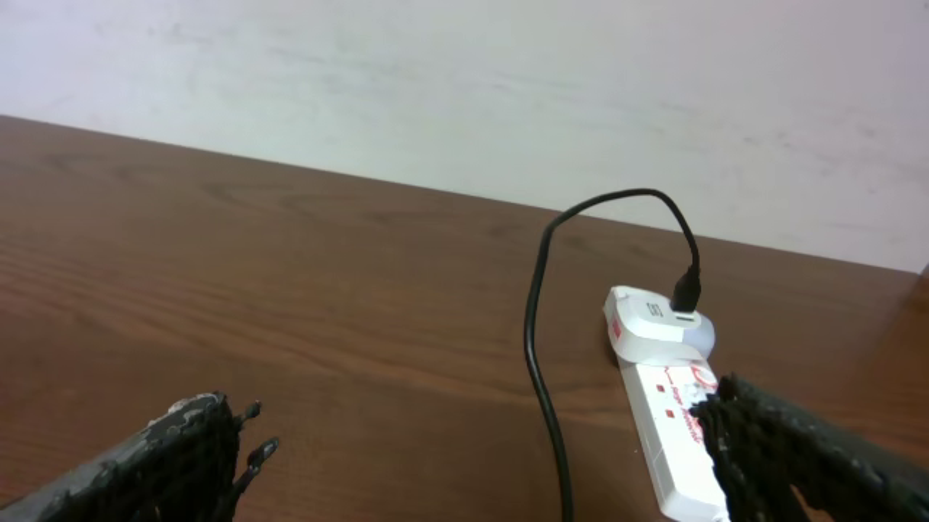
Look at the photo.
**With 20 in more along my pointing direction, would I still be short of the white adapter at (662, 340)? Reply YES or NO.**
NO

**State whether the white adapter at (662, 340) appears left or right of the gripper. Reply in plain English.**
The answer is right.

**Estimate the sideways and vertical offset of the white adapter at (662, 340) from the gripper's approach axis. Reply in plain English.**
It's 5.6 in right and 4.7 in down in the gripper's frame.

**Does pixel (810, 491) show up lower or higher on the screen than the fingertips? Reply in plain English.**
Pixel (810, 491) is lower in the frame.

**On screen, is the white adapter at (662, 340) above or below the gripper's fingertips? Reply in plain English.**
In the picture, the white adapter at (662, 340) is above the gripper's fingertips.

